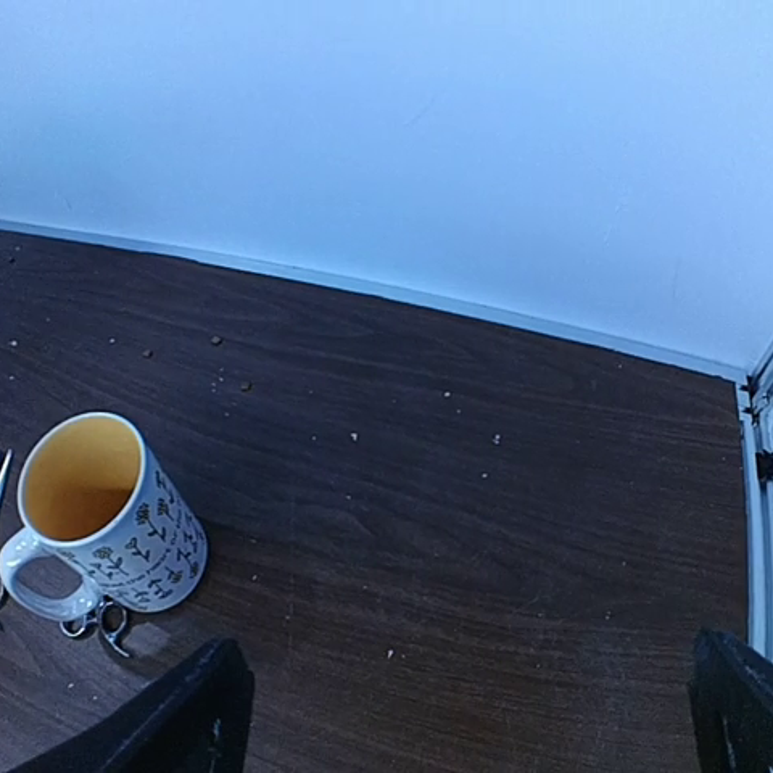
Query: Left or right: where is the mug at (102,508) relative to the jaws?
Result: Left.
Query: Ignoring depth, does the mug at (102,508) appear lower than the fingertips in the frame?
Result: No.
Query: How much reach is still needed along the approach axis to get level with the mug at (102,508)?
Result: I'd say 17.7 centimeters.
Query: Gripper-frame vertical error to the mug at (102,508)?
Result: It's 10.7 centimeters down in the gripper's frame.
